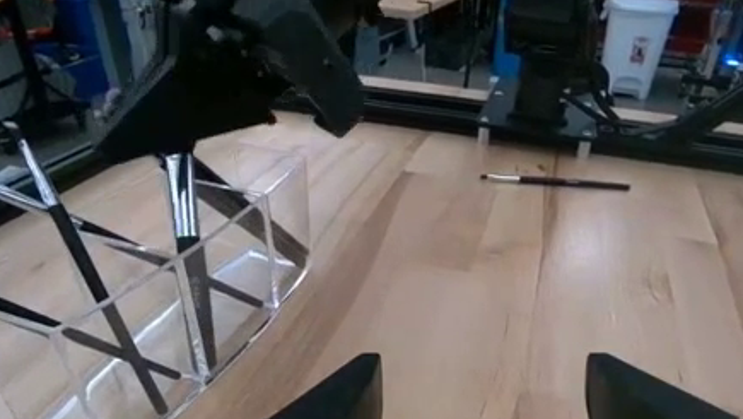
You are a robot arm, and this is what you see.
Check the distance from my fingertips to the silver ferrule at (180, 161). Something like 24.6 centimetres.
